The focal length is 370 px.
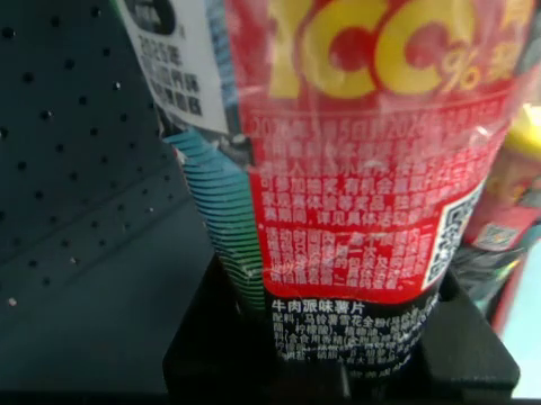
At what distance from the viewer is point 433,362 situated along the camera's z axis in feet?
0.209

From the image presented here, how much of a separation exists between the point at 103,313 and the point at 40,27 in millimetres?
188

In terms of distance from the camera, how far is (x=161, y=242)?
0.319 metres

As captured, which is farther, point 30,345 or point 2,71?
point 30,345

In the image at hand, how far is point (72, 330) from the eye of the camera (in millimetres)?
264

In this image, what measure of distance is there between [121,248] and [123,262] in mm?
12

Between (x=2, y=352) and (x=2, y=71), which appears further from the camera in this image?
(x=2, y=352)

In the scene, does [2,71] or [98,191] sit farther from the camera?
[98,191]

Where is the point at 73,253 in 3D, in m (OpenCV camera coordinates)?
(-0.137, 0.036, 0.265)

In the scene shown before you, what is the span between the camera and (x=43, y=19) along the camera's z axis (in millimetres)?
182

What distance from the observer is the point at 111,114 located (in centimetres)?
23.6

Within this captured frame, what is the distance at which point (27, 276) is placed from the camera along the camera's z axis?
244mm

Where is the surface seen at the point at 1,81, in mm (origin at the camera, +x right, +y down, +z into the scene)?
(-125, -57, 180)

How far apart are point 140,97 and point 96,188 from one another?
0.220ft

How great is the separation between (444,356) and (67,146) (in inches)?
8.86

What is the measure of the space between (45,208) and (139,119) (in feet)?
0.263

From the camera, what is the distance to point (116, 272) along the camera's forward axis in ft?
0.966

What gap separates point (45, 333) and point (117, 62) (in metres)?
0.187

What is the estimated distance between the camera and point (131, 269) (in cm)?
29.9

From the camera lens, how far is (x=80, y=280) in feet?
0.922

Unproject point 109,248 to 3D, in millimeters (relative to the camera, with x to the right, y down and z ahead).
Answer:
(-122, 35, 291)
